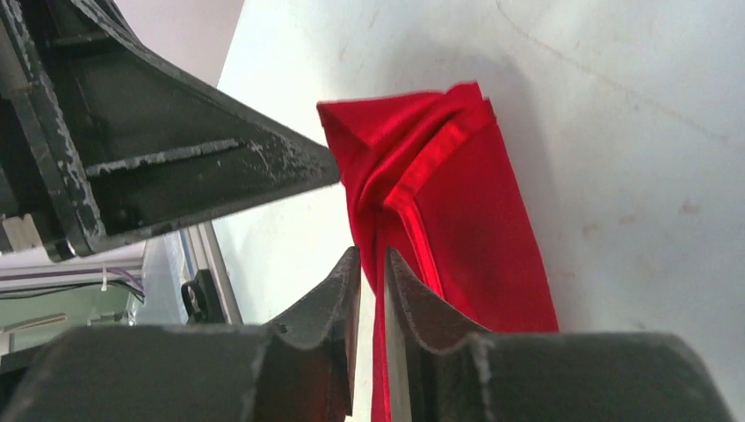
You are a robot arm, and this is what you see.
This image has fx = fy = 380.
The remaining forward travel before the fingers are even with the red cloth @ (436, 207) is 17 millimetres.
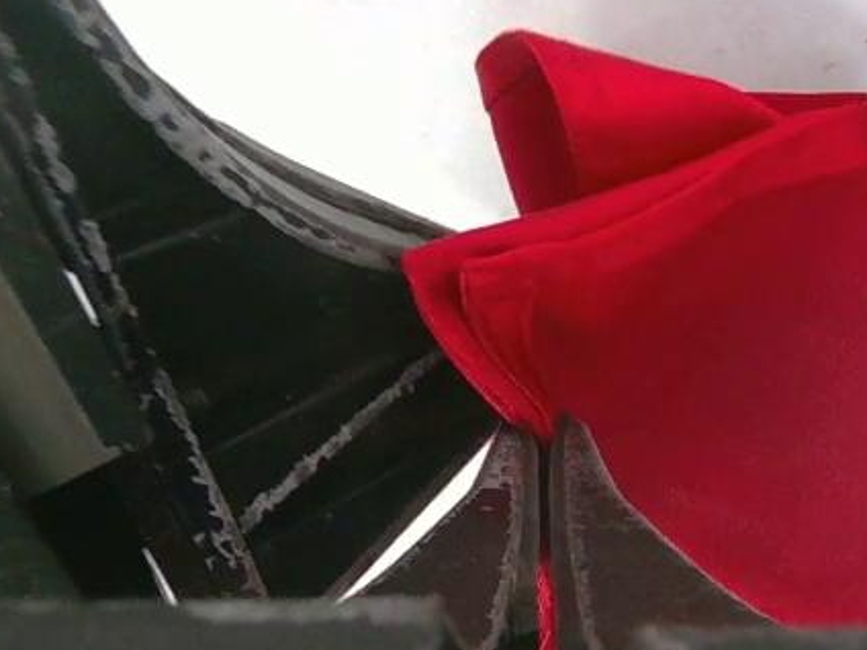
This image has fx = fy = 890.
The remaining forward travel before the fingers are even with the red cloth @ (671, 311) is 15 millimetres.
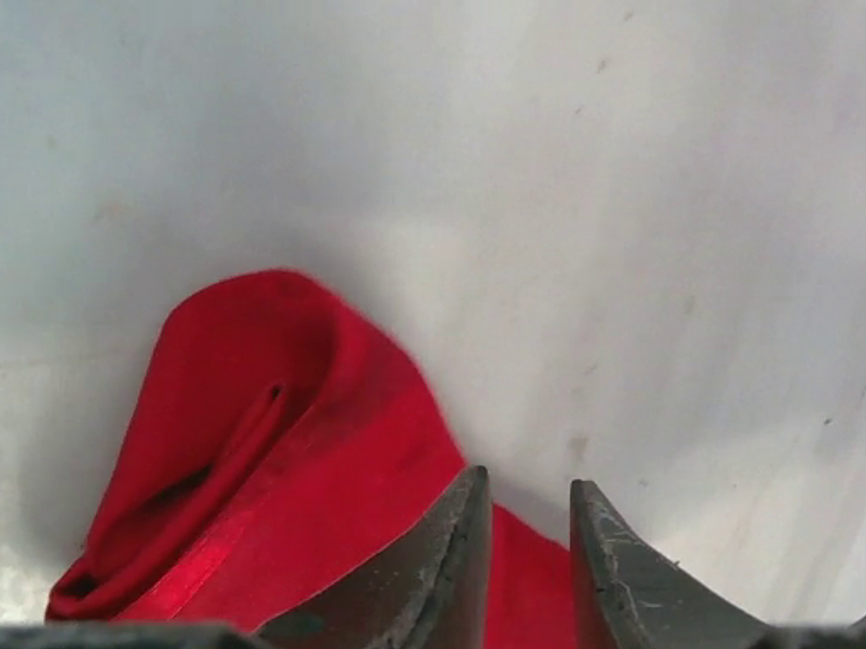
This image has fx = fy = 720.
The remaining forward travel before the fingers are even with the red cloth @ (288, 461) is 15 millimetres.
